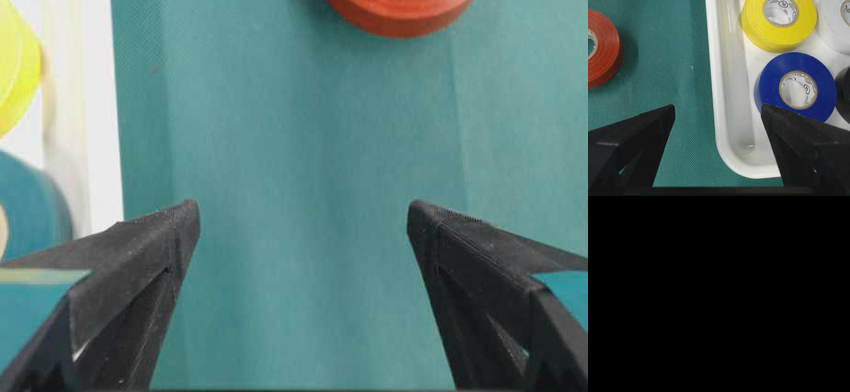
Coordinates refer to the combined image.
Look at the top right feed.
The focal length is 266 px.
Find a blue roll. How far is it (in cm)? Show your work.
Pixel: (767, 86)
Endpoints: (762, 71), (836, 94)
Size in the image = sqrt((836 - 762)^2 + (94 - 71)^2) = 77 px
Real size ≈ 7.3 cm
Depth = focal length * real size / size in the image = 266 * 7.3 / 77 = 25.2 cm
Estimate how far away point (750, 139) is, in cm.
24.8
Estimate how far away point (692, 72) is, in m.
0.26
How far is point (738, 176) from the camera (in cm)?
24.0
